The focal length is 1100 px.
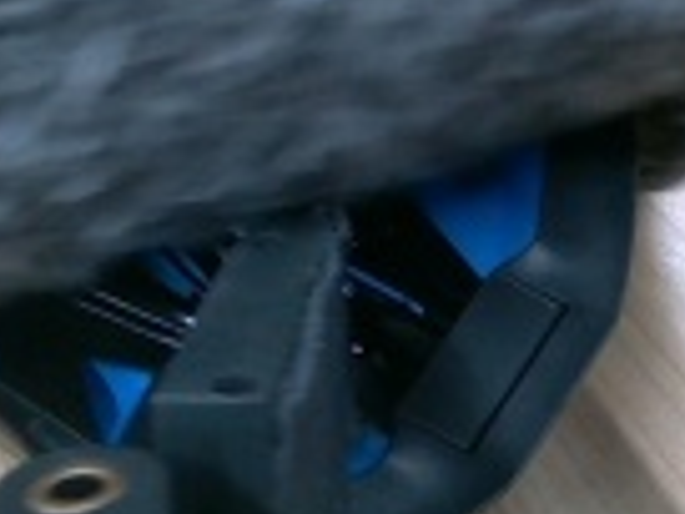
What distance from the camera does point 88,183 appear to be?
10.1cm

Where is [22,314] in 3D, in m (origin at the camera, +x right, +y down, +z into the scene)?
(-0.029, 0.005, 0.105)

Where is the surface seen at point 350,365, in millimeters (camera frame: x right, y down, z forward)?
(1, 9, 96)

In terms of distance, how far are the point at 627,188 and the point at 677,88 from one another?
1.1 cm

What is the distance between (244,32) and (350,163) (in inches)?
0.60

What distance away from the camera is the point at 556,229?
0.097 m

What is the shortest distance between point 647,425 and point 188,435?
0.075m

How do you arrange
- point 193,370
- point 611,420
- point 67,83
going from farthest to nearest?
point 611,420 > point 67,83 > point 193,370

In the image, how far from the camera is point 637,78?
4.18 inches

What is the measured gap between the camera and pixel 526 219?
0.321 ft

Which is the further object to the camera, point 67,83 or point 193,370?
point 67,83

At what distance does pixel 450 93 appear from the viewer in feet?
0.334

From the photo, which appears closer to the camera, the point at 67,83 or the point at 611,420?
the point at 67,83

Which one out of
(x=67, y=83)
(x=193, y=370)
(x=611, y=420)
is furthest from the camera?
(x=611, y=420)

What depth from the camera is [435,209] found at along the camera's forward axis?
98mm

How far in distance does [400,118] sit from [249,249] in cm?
2.2

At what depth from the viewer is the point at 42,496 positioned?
68mm

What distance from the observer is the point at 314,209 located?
0.094 meters

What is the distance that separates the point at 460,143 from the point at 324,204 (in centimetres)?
1.7

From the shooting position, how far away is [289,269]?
0.280ft

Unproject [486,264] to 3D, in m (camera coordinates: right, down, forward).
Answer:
(0.013, 0.001, 0.097)

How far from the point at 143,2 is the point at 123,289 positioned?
0.026 meters
